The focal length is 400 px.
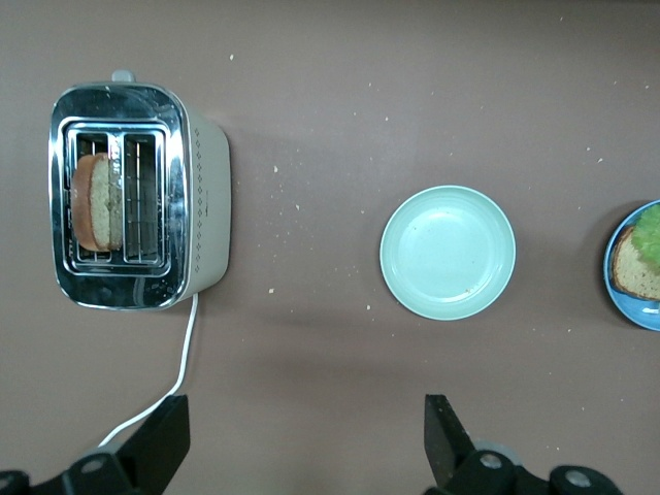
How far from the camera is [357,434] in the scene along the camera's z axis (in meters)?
0.631

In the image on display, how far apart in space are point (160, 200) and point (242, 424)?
0.393 meters

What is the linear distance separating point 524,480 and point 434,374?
547 mm

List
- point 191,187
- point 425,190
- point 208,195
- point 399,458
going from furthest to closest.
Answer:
point 399,458 > point 425,190 > point 208,195 > point 191,187

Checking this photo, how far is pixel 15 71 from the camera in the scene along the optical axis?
1.949 ft

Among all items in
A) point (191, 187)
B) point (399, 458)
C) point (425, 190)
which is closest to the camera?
point (191, 187)

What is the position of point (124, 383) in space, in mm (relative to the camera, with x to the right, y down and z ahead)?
(-334, 210, 634)

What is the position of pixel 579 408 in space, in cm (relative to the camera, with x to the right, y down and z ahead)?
(38.4, 24.6, 61.9)

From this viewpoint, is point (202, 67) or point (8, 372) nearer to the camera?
point (202, 67)

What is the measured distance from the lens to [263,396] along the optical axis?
630 mm

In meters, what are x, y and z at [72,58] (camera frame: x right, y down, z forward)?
(-0.389, -0.289, 0.591)

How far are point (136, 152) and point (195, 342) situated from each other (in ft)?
1.013

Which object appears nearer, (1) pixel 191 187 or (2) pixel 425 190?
(1) pixel 191 187

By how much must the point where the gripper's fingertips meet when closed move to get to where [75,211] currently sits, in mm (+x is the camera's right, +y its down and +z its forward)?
(-242, -101, 224)

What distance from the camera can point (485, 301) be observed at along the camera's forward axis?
59.1 centimetres

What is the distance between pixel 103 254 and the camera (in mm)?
434

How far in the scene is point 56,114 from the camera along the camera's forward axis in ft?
1.375

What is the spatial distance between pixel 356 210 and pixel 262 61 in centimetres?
26.0

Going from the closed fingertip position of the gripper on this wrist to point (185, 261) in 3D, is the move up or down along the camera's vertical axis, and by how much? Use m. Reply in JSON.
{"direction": "up", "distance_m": 0.052}

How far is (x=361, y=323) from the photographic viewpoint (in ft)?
2.020

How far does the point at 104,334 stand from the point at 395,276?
1.525ft

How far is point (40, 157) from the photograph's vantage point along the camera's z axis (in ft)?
1.984

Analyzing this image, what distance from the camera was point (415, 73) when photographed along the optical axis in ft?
1.909

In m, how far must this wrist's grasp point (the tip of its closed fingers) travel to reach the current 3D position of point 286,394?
0.496

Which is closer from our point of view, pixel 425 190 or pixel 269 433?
pixel 425 190

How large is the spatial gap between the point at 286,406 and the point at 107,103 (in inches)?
19.00

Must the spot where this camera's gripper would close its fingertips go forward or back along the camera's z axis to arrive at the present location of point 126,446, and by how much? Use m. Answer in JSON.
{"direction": "back", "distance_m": 0.050}
